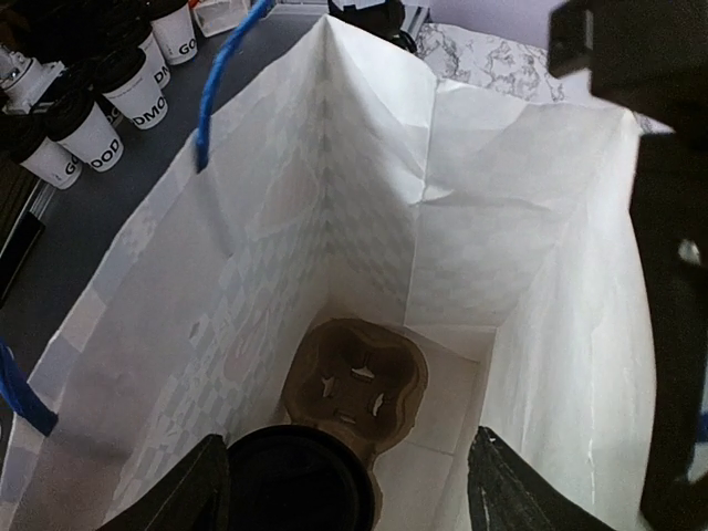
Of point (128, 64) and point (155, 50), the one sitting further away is point (155, 50).
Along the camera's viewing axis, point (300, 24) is 0.572 m out.
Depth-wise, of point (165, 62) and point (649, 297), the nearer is point (649, 297).
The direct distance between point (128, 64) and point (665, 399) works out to 0.600 m.
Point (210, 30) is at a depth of 0.587 m.
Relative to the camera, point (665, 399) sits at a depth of 0.059 m.
